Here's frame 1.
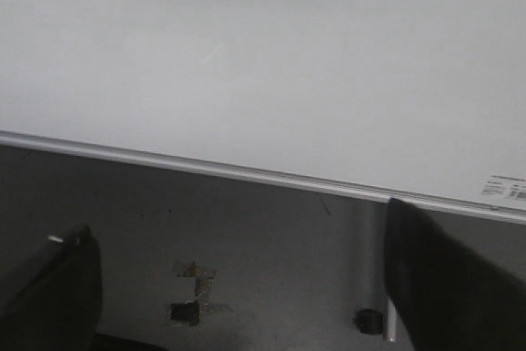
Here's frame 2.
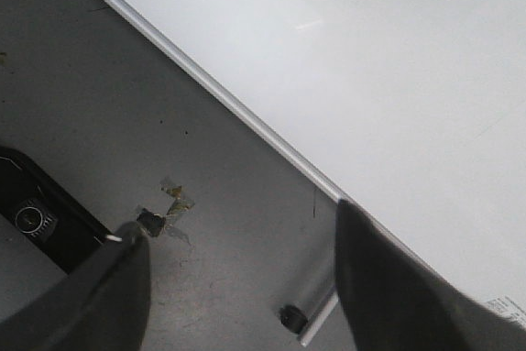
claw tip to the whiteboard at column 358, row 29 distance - 27.3 centimeters
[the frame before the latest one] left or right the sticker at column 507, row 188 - Right
